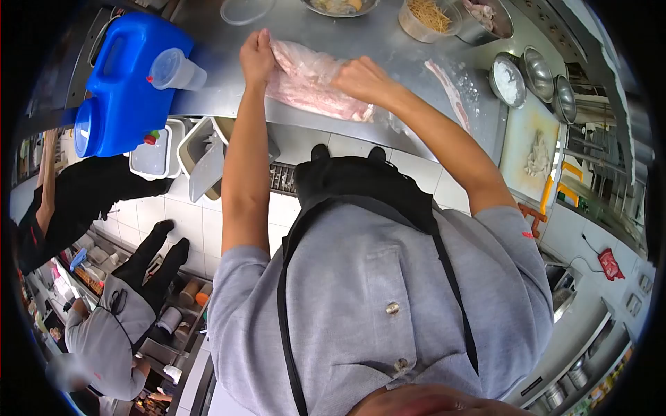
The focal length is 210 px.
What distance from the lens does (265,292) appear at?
0.21 m

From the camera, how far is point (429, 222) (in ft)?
0.79

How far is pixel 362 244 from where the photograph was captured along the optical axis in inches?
9.28

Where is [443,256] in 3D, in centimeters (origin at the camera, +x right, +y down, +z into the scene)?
(10.7, 4.3, 19.2)

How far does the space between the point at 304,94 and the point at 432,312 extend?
0.42 metres

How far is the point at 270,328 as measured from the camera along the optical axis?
178 mm

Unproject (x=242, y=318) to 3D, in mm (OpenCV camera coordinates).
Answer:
(-94, 104, 177)

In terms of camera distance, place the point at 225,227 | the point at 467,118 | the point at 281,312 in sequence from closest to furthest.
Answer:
1. the point at 281,312
2. the point at 225,227
3. the point at 467,118

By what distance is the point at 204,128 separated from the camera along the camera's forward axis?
0.74 metres

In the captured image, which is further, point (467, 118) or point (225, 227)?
point (467, 118)

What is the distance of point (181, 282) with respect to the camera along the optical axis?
1.28 m

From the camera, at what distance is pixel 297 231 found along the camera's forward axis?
10.47 inches

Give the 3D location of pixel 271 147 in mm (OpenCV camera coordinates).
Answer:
(-414, -418, 1256)

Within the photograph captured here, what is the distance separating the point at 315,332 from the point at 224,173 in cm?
27.0

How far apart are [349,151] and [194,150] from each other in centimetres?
87.1

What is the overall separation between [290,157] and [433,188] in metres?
0.99

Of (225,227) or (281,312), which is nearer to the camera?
(281,312)

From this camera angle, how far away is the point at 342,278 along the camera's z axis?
20.3 centimetres

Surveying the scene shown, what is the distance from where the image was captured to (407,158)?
4.279 feet

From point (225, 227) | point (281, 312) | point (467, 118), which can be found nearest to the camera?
point (281, 312)

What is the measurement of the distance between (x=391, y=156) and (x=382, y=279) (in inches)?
48.51

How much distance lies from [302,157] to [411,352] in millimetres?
1260
